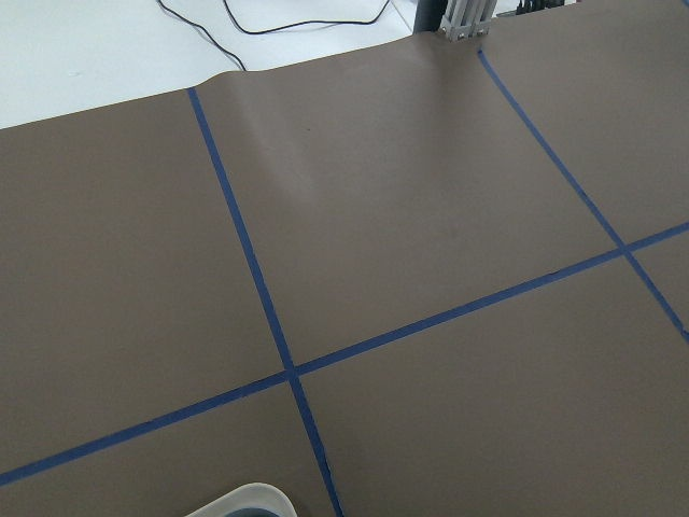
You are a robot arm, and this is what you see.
The depth at the point at <494, 313> is 52 centimetres.
The z-distance from the camera to the point at <215, 197> is 57 centimetres.
Comparing how far the point at <558, 47> and the point at <108, 443> are from the camera, the farther is the point at <558, 47>.
The distance from the camera to the point at <186, 227> comes out to 55 centimetres.
